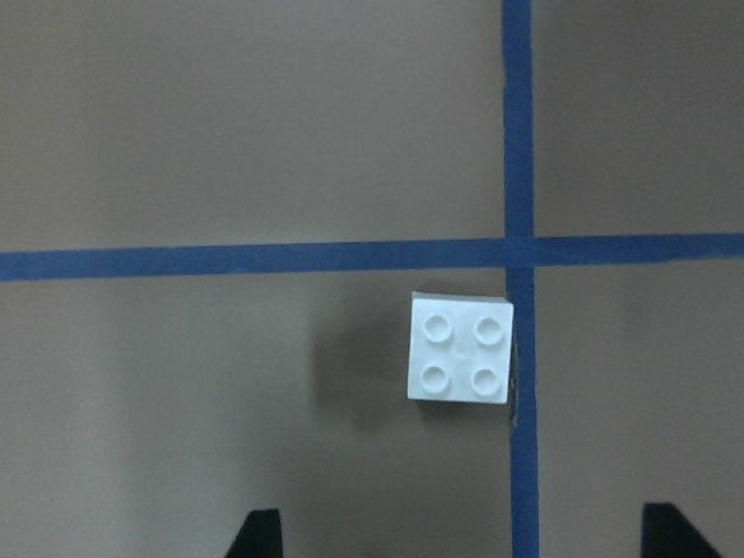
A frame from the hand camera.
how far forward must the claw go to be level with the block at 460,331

Around 0.03 m forward.

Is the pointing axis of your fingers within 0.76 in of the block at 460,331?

no

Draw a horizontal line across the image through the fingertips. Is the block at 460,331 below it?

No.

